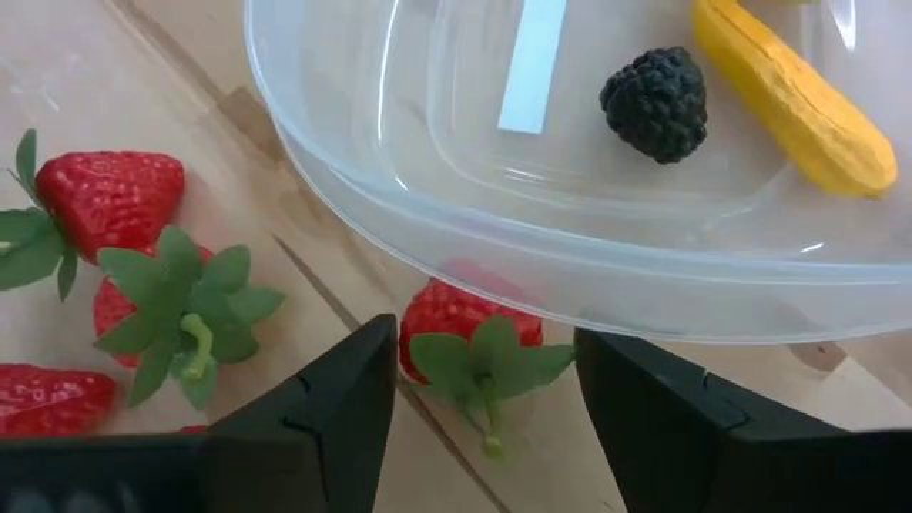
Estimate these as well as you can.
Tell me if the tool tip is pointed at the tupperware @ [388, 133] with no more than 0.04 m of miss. no
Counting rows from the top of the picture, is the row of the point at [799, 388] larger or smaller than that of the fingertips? larger
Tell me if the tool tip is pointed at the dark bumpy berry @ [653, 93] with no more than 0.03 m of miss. no
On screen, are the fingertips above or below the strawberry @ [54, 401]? above
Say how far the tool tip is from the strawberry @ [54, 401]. 10.8 cm
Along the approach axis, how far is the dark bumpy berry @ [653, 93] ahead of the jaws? 1.5 cm
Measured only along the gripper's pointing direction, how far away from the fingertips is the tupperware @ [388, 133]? 4.4 cm
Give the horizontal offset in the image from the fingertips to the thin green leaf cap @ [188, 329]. left by 7.1 cm
